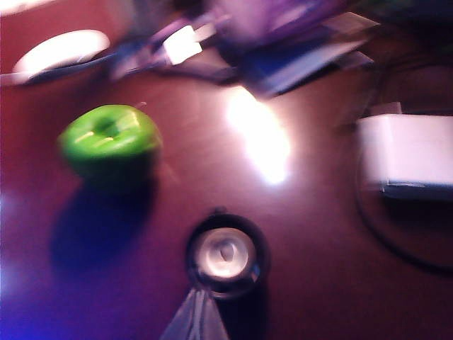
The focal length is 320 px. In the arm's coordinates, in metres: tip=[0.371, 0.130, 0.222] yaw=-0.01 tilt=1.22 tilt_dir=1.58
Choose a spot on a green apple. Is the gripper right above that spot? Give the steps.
Green apple: pixel (110, 145)
Where the gripper would land: below the image
Error right in the image ≈ -0.105 m
Error up in the image ≈ 0.157 m
Image right, in the arm's axes = (cos(yaw), sin(yaw)) = (cos(-0.01), sin(-0.01)) = (1.000, -0.010)
Image up, in the arm's axes = (-sin(yaw), cos(yaw)) = (0.010, 1.000)
Move = error right * image right + error up * image up = -0.105 * (1.000, -0.010) + 0.157 * (0.010, 1.000) = (-0.103, 0.158) m
Goal = tip + move = (0.371, 0.130) + (-0.103, 0.158) = (0.268, 0.288) m
Distance to move = sqrt((-0.103)^2 + 0.158^2) = 0.189 m
Lined up (within 0.02 m)? 0.189 >= 0.02, so no
